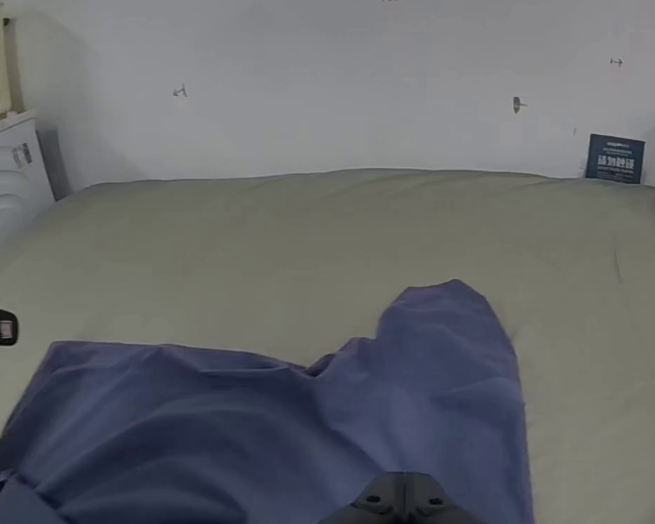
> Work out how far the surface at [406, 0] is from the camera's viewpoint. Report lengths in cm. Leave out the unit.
88.3
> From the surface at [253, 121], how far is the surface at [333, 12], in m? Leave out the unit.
0.382
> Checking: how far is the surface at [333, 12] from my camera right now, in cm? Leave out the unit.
94.4
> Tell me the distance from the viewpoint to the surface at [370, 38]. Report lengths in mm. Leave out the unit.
955
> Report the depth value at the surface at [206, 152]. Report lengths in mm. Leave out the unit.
1224
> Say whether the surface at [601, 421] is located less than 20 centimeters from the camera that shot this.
no
